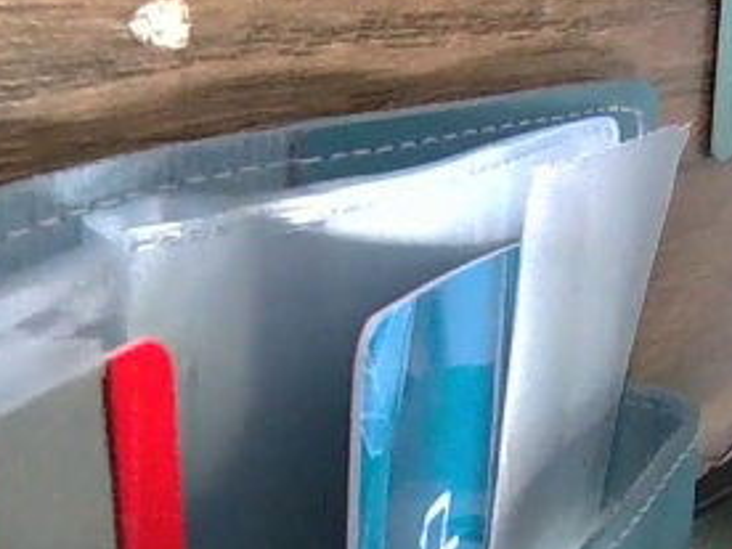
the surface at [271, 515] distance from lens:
9.2 centimetres.
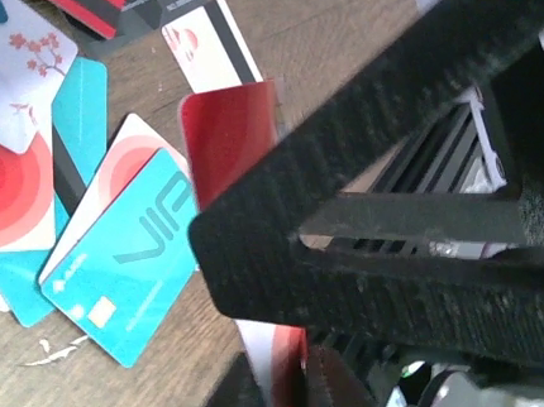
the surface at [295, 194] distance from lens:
6.3 centimetres.
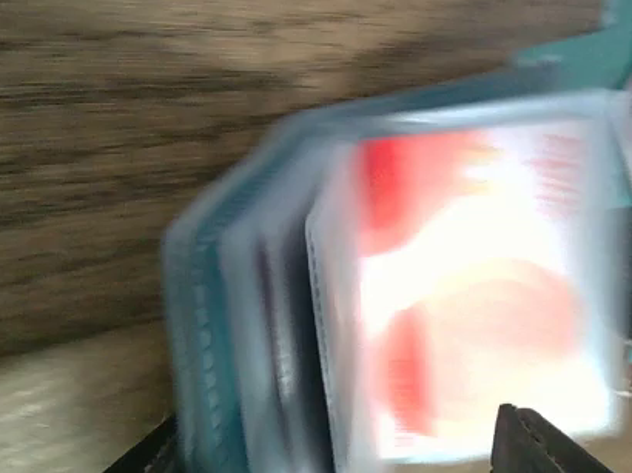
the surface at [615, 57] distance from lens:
20.3 centimetres.
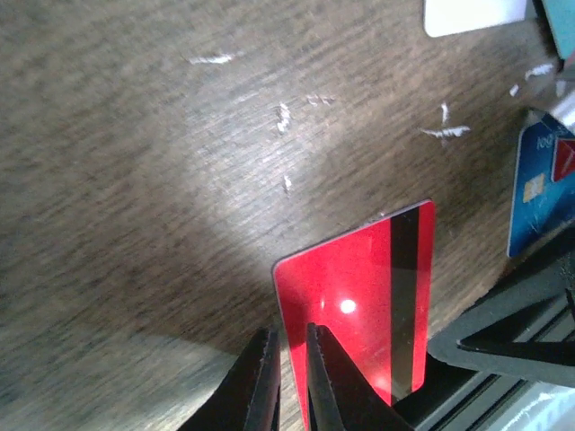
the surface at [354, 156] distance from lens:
8.7 centimetres.
